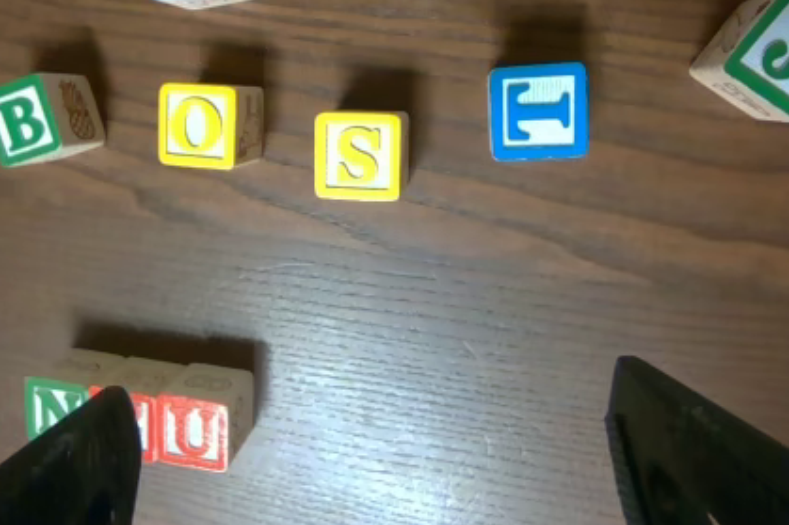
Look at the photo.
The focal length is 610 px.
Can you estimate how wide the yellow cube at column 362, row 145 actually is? 3.2 centimetres
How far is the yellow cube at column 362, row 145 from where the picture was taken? 21.1 centimetres
